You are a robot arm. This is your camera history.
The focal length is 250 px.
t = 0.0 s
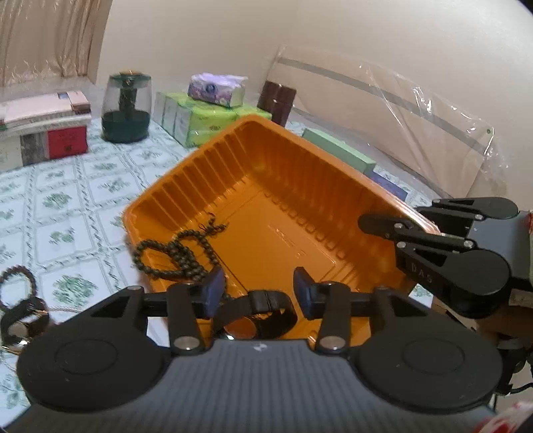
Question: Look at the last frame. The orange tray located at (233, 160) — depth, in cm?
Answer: About 30.6 cm from the camera.

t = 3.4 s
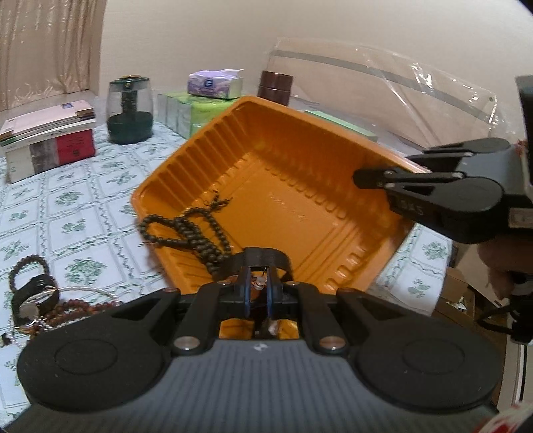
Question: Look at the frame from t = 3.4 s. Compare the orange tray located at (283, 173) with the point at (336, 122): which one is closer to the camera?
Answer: The orange tray located at (283, 173) sits closer.

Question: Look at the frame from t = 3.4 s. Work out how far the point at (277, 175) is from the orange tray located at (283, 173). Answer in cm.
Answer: It comes to 0.8 cm.

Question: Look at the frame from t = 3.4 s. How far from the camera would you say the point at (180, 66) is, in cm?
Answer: 122.3 cm or so.

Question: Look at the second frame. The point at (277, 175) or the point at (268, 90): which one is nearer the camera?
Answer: Closer: the point at (277, 175)

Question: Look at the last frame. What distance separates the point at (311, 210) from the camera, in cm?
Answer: 25.0 cm, roughly.

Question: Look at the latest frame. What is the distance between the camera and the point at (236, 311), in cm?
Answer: Maybe 9.4 cm.

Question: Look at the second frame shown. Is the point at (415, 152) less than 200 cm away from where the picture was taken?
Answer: Yes.

